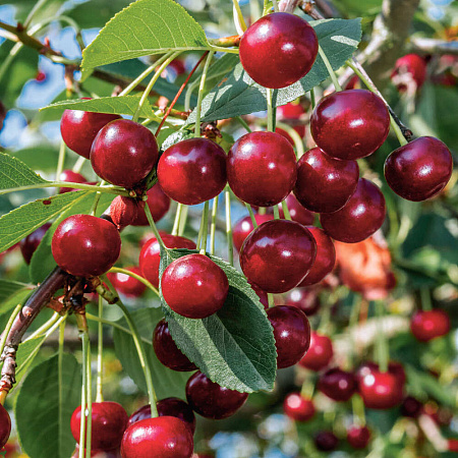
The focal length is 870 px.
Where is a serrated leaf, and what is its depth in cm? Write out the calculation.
Location: (227, 335)
Edges: (171, 249), (266, 390)
Apparent size = sqrt((266 - 171)^2 + (390 - 249)^2) = 170 px
Actual size ≈ 4.5 cm
Distance from the camera = focal length * actual size / apparent size = 870 * 4.5 / 170 = 23.0 cm
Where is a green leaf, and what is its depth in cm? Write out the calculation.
Location: (254, 95)
Edges: (187, 121), (360, 32)
Apparent size = sqrt((360 - 187)^2 + (121 - 32)^2) = 195 px
Actual size ≈ 5.7 cm
Distance from the camera = focal length * actual size / apparent size = 870 * 5.7 / 195 = 25.4 cm
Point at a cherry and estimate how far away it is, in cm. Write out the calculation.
Location: (350, 123)
Edges: (311, 130), (389, 116)
Apparent size = sqrt((389 - 311)^2 + (130 - 116)^2) = 79 px
Actual size ≈ 2.0 cm
Distance from the camera = focal length * actual size / apparent size = 870 * 2.0 / 79 = 22.0 cm
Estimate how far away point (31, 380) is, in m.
0.301
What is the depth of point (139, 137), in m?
0.231
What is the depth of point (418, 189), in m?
0.247
